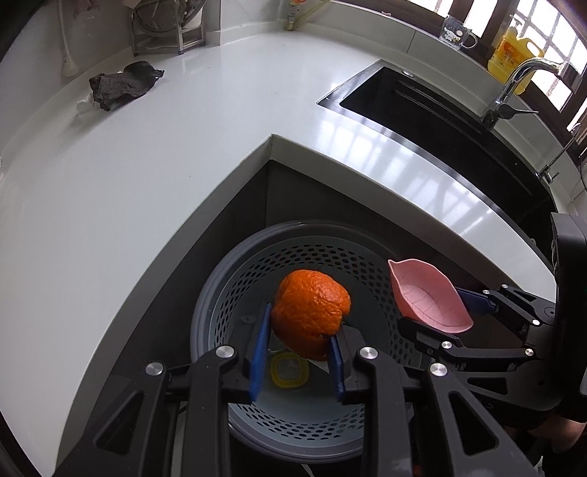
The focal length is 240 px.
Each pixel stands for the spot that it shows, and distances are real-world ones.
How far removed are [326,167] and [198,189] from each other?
125 mm

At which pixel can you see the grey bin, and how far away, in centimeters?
(220, 299), 23.0 centimeters

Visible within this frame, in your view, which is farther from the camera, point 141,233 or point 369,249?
point 369,249

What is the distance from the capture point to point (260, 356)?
80 mm

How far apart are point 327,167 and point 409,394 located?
0.210 metres

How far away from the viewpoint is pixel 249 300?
1.057ft

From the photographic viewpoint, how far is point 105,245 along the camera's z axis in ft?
0.478

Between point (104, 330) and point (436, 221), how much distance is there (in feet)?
0.992

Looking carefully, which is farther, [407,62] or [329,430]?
[407,62]

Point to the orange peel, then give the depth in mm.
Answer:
(311,313), 94 mm

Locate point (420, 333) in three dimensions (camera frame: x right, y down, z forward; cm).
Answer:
(9.0, 6.6, 13.8)

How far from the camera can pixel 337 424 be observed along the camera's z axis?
0.215 meters

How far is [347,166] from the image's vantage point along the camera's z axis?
217mm

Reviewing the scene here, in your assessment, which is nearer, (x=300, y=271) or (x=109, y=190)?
(x=300, y=271)

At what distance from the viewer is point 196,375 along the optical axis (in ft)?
0.198

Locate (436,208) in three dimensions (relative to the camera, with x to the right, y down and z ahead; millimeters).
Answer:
(149, -32, 210)

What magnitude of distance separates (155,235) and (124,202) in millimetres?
55

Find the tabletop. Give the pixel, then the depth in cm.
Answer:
[144, 165], 18.8 cm

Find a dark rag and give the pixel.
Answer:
[123,85]

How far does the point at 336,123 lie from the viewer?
0.828ft

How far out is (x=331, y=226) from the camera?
0.261 m
